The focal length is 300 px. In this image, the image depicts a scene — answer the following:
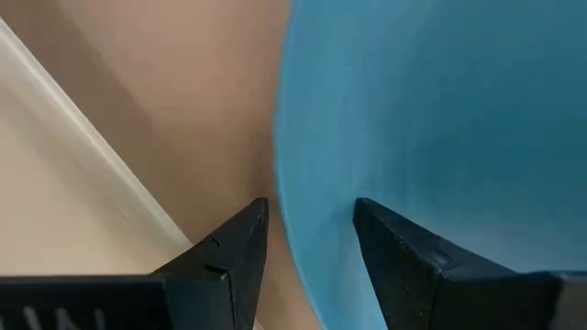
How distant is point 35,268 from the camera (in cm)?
11.7

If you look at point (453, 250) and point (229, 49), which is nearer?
point (453, 250)

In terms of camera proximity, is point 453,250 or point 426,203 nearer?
point 453,250

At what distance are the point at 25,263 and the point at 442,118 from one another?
0.164 m

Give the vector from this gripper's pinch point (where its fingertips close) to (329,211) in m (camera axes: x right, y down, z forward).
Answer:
(0.002, -0.004, -0.008)

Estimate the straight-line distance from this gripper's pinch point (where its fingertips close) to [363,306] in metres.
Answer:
0.037

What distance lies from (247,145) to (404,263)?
0.208 ft

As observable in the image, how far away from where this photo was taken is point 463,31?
0.089 meters

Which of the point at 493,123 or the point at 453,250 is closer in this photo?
the point at 453,250

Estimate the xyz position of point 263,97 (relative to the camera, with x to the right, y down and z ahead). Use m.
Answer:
(-0.009, -0.024, 0.102)

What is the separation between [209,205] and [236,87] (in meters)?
0.045

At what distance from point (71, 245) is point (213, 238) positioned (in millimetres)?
77

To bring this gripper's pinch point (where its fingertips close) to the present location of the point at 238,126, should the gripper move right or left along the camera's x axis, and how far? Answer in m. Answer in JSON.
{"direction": "left", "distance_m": 0.029}

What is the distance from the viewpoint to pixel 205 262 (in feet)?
0.203

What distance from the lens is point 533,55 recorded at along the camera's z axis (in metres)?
0.091

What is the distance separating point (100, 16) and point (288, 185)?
0.080 m

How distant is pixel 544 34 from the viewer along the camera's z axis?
0.290ft

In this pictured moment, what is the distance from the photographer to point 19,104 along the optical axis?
9.6 cm

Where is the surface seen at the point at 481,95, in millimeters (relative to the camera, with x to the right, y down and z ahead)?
(61, -23, 96)

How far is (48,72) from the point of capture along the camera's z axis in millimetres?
97

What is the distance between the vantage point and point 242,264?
6.6cm

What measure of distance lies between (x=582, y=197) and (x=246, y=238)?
119mm

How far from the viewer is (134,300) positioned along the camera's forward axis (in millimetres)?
35

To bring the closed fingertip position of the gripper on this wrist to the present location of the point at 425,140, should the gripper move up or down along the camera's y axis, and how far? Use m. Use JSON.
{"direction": "up", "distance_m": 0.027}

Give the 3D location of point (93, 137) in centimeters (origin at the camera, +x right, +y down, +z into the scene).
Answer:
(-6.6, -1.0, 9.9)
